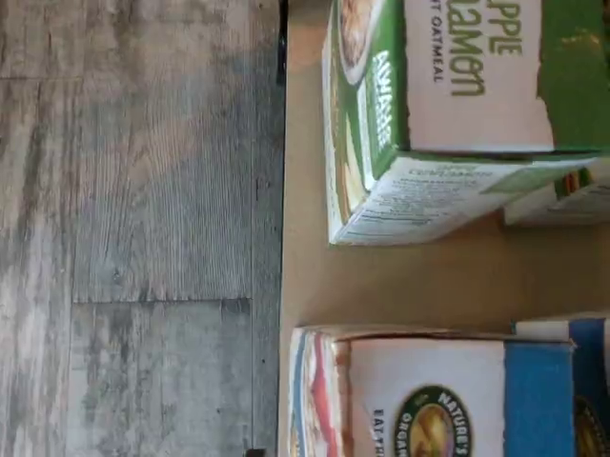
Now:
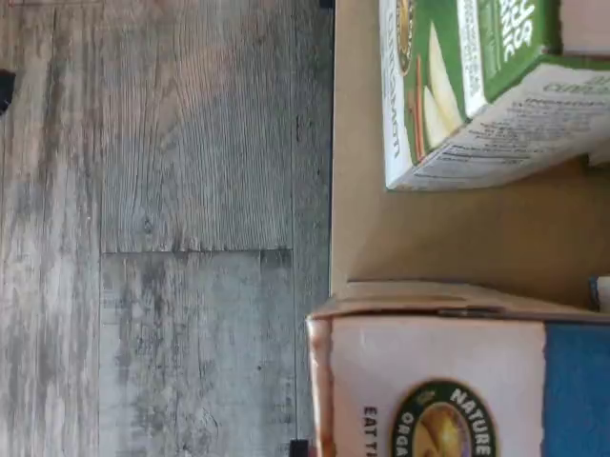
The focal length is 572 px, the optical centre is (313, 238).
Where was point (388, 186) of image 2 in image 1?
[330, 241]
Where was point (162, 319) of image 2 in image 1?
[128, 365]
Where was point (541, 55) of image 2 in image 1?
[395, 151]
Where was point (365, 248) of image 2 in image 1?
[311, 296]
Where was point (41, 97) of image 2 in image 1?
[23, 160]
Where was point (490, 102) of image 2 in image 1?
[377, 179]
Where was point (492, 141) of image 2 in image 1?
[393, 207]
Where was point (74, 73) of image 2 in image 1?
[55, 140]
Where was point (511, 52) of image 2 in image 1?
[381, 146]
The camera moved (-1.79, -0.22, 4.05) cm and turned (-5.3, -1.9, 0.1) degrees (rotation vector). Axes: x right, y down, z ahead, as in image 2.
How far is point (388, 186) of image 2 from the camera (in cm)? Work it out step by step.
In image 1: (330, 241)
Lens distortion: small
Corrected for the turn = (330, 241) rotated by (5.3, 1.9, -0.1) degrees = (349, 188)
Disparity in x = 349 - 388 = -39 px
Pixels from centre = 349 - 313 = 36 px
Depth = (focal length × move right - pixels from centre × move ahead) / disparity = (572 × (-1.79) - 36 × 4.05) / (-39) = (-1023.88 - 145.8) / (-39) = -1169.68 / (-39) = 30.0 cm
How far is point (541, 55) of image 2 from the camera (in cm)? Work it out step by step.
In image 1: (395, 151)
Lens distortion: small
Corrected for the turn = (395, 151) rotated by (5.3, 1.9, -0.1) degrees = (416, 95)
Disparity in x = 416 - 541 = -125 px
Pixels from centre = 416 - 313 = 103 px
Depth = (focal length × move right - pixels from centre × move ahead) / disparity = (572 × (-1.79) - 103 × 4.05) / (-125) = (-1023.88 - 417.15) / (-125) = -1441.03 / (-125) = 11.5 cm
